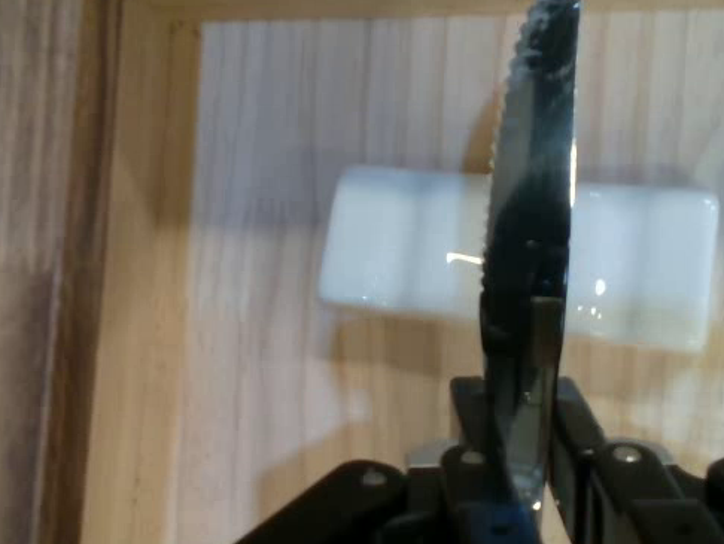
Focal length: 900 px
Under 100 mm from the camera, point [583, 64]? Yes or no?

no

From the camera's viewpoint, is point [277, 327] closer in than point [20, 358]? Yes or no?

no

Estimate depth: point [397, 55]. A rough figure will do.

276 mm

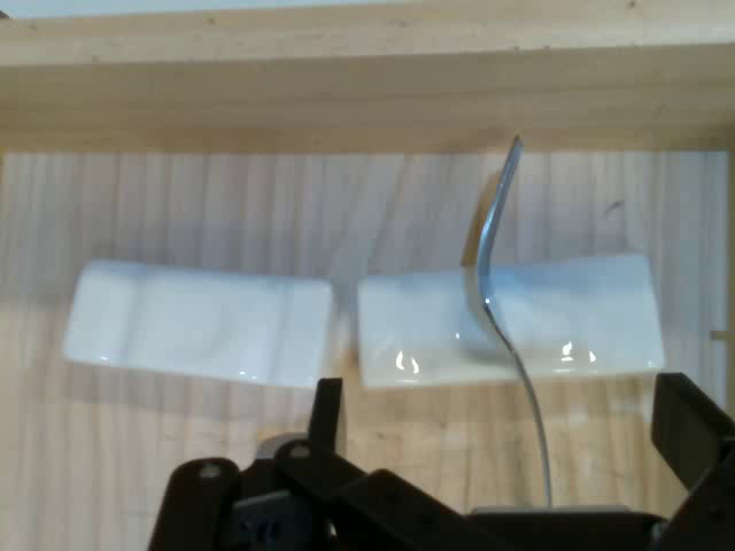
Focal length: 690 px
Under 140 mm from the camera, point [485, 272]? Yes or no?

no

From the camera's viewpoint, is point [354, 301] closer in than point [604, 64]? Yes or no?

no

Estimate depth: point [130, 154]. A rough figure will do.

299 mm

